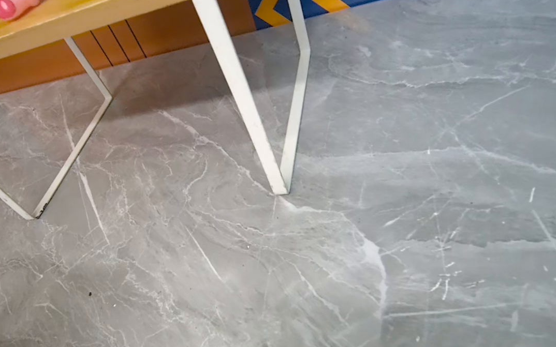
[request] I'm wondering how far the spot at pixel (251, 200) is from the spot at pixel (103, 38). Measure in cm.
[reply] Just about 46.7 cm.
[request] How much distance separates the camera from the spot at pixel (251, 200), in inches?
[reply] Around 11.6 in.
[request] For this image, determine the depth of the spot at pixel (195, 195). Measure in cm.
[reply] I'd say 31.8 cm.
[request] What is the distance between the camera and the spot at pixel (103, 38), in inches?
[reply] It's 23.3 in away.
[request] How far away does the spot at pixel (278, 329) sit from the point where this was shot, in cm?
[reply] Its depth is about 21.6 cm.
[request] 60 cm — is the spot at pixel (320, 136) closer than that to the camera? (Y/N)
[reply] Y
